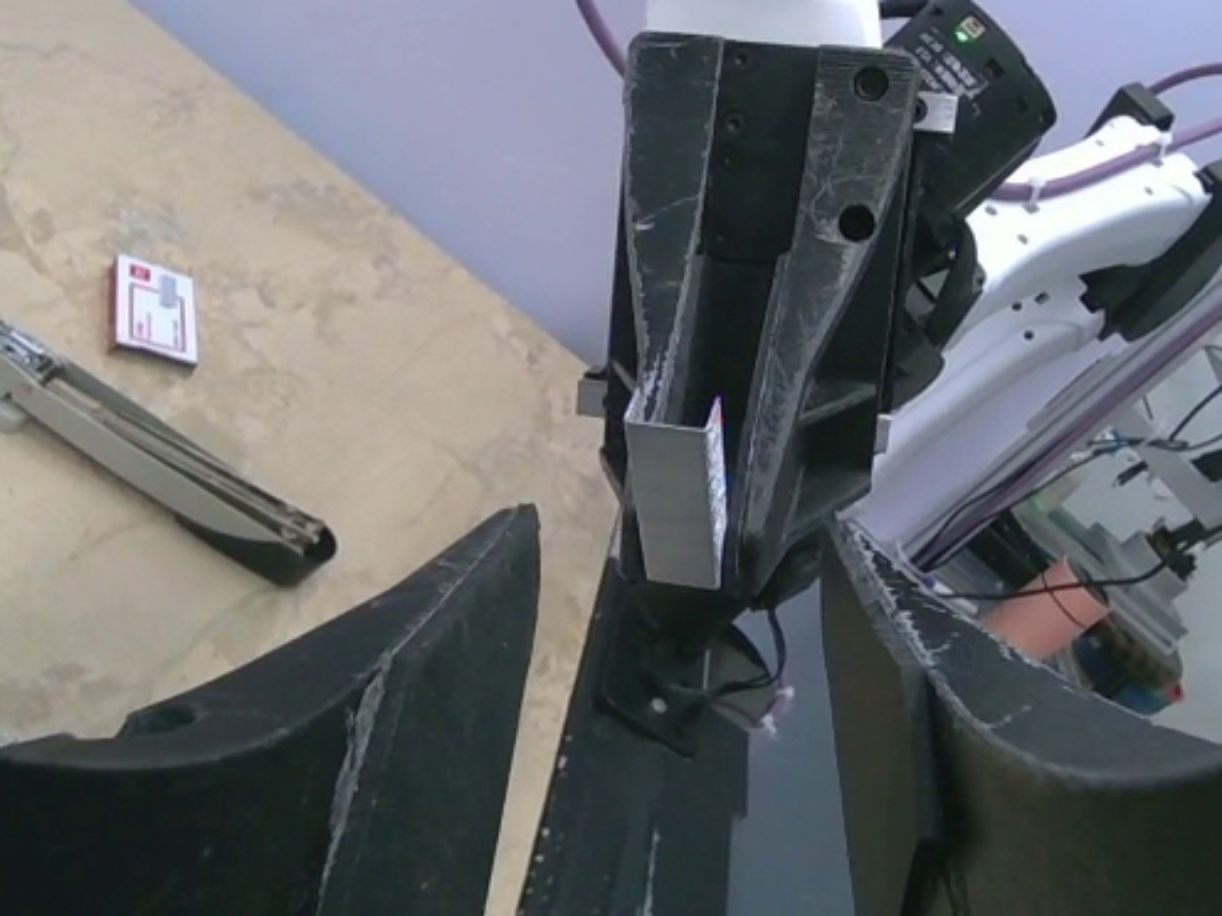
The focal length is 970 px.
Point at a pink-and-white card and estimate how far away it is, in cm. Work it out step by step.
Location: (154, 307)
Opposite edges: (112, 311), (196, 311)
Size in the image = 196 - 112 = 84 px
Physical size ≈ 4.1 cm
Depth = focal length * physical size / size in the image = 970 * 4.1 / 84 = 47.3 cm
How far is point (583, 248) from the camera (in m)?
0.820
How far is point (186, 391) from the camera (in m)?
0.492
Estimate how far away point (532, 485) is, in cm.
65.0
